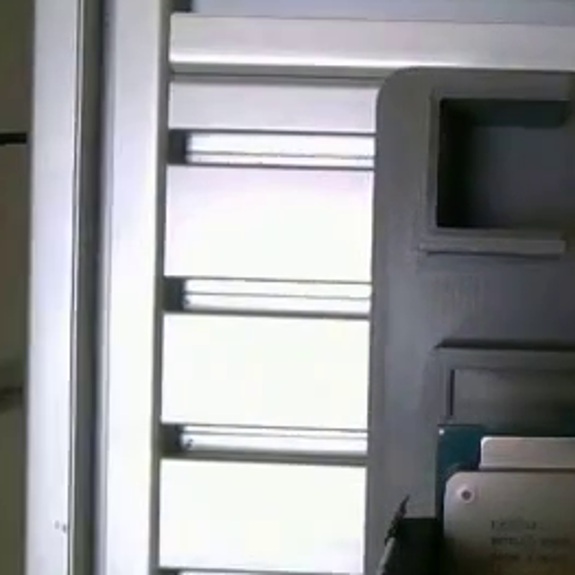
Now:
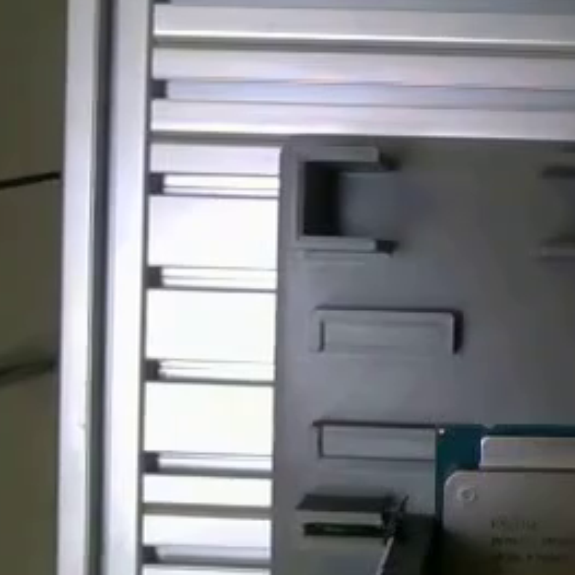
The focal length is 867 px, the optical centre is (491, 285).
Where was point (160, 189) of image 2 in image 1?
[184, 156]
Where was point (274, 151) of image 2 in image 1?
[368, 95]
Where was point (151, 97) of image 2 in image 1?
[171, 13]
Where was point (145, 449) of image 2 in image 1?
[163, 562]
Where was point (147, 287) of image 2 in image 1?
[163, 305]
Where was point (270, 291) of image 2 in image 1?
[360, 317]
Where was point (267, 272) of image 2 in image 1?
[357, 286]
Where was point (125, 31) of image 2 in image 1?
out of view
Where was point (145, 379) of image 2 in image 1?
[162, 453]
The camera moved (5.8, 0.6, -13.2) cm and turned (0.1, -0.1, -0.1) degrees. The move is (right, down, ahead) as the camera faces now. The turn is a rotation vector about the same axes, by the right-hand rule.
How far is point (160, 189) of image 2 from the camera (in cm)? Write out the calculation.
Same point in image 1: (184, 156)
Lens distortion: small
Corrected for the turn = (184, 156) rotated by (-0.1, 0.1, 0.1) degrees = (186, 157)
Shift in y = 157 - 189 = -32 px
Pixels from centre = 157 - 285 = -128 px
Depth = (focal length * move down - pixels from centre * move ahead) / shift = (867 * 0.6 - (-128) * (-13.2)) / (-32) = (520.2 - 1689.6) / (-32) = -1169.4 / (-32) = 36.5 cm
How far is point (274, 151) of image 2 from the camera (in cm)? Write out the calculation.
Same point in image 1: (368, 95)
Lens distortion: small
Corrected for the turn = (368, 95) rotated by (-0.1, 0.1, 0.1) degrees = (370, 96)
Shift in x = 370 - 274 = 96 px
Pixels from centre = 370 - 491 = -121 px
Depth = (focal length * move right - pixels from centre * move ahead) / shift = (867 * 5.8 - (-121) * (-13.2)) / 96 = (5028.6 - 1597.2) / 96 = 3431.4 / 96 = 35.7 cm
